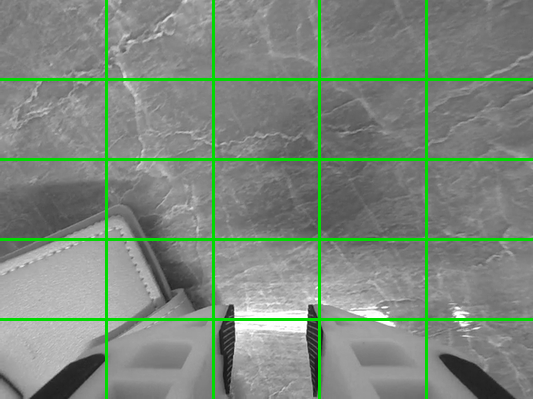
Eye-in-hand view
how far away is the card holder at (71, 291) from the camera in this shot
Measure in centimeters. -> approx. 11.1 centimeters
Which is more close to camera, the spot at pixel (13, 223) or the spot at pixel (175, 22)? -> the spot at pixel (175, 22)
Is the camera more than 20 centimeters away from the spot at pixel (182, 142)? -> no
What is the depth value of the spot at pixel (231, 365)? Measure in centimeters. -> approx. 8.9 centimeters
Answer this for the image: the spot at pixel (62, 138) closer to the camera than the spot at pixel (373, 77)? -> no
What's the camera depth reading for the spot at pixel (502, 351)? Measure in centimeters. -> approx. 11.4 centimeters
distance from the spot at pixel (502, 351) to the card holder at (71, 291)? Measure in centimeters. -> approx. 15.2 centimeters
